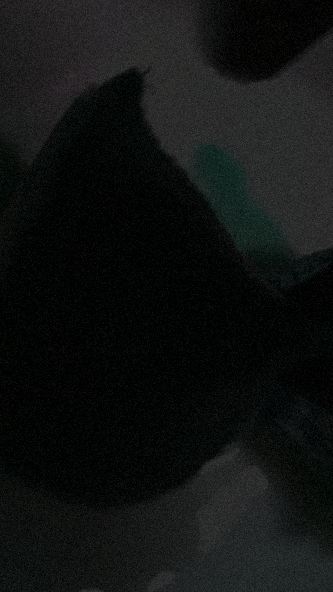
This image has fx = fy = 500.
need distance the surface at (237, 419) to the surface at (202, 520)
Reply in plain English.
Close to 2.2 cm.
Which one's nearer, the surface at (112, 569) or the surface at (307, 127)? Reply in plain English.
the surface at (112, 569)
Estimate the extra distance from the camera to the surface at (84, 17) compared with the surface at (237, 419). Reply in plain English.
That's about 2.4 cm.
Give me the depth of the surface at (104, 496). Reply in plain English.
The surface at (104, 496) sits about 8.9 cm away.
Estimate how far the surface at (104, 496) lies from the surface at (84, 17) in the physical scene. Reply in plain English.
Roughly 10.9 cm in a straight line.
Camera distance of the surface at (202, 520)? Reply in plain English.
Looks like 9.9 cm.
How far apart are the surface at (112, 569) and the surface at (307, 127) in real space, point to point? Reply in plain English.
Approximately 12.8 cm.
